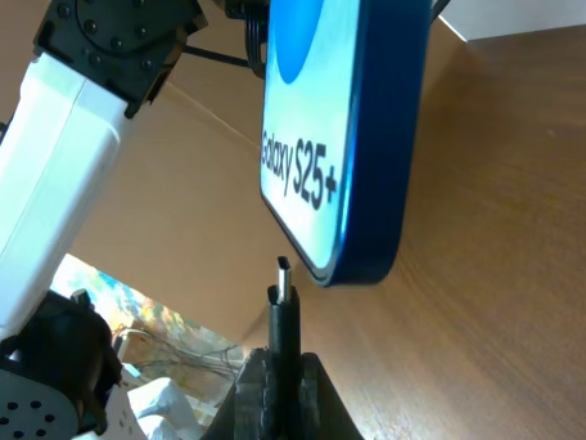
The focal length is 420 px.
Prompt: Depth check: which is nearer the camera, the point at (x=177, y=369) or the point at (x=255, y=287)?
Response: the point at (x=255, y=287)

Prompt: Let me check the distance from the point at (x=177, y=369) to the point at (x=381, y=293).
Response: about 2.104 m

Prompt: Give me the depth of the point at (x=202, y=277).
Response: about 0.872 m

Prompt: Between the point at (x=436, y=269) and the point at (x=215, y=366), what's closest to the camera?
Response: the point at (x=436, y=269)

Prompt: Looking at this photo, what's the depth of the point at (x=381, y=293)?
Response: about 0.611 m

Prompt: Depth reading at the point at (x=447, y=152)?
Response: about 0.666 m

